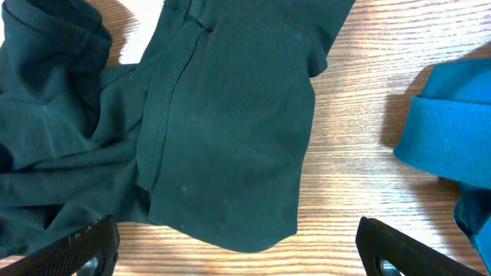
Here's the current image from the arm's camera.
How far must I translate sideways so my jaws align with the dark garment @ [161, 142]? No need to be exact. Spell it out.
Left: seven centimetres
